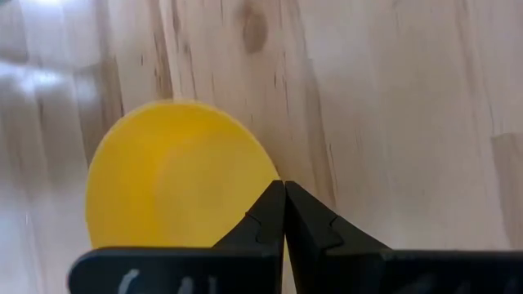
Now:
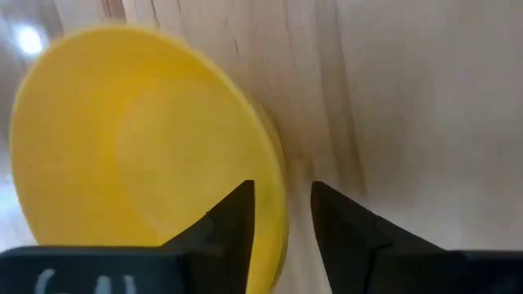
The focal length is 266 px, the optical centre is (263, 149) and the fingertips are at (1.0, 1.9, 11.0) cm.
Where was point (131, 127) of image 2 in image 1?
[169, 171]
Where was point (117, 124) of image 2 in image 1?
[158, 169]
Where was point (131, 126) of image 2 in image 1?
[168, 171]
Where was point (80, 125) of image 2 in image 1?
[135, 169]
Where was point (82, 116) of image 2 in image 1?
[137, 163]
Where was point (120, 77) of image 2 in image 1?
[169, 137]
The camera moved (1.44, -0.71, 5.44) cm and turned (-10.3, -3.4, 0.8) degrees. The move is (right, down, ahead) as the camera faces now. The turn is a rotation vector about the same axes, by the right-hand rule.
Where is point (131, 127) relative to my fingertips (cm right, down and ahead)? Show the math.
Same point in image 1: (169, 171)
Lens distortion: small
Corrected for the turn = (169, 171) rotated by (10.3, 3.4, -0.8) degrees = (186, 124)
Shift in x = 186 - 131 = 55 px
Pixels from centre = 186 - 263 = -77 px
Depth = (focal length × move right - pixels from centre × move ahead) / shift = (266 × 1.44 - (-77) × 5.44) / 55 = (383.04 - (-418.88)) / 55 = 801.92 / 55 = 14.6 cm
Right of the camera = (x - centre x) × depth / focal length = (131 - 263) × 14.6 / 266 = -7.2 cm
Down from the camera = (y - centre y) × depth / focal length = (127 - 149) × 14.6 / 266 = -1.2 cm
Offset = (right, down, depth) - fingertips = (-7.2, -1.2, 14.6) - (1.0, 1.9, 11.0) = (-8.2, -3.1, 3.6) cm
Is that point where the fingertips would close? no
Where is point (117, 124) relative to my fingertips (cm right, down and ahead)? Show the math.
Same point in image 1: (158, 169)
Lens distortion: small
Corrected for the turn = (158, 169) rotated by (10.3, 3.4, -0.8) degrees = (176, 122)
Shift in x = 176 - 117 = 59 px
Pixels from centre = 176 - 263 = -87 px
Depth = (focal length × move right - pixels from centre × move ahead) / shift = (266 × 1.44 - (-87) × 5.44) / 59 = (383.04 - (-473.28)) / 59 = 856.32 / 59 = 14.5 cm
Right of the camera = (x - centre x) × depth / focal length = (117 - 263) × 14.5 / 266 = -8.0 cm
Down from the camera = (y - centre y) × depth / focal length = (124 - 149) × 14.5 / 266 = -1.4 cm
Offset = (right, down, depth) - fingertips = (-8.0, -1.4, 14.5) - (1.0, 1.9, 11.0) = (-9.0, -3.3, 3.5) cm
Is that point where the fingertips would close? no
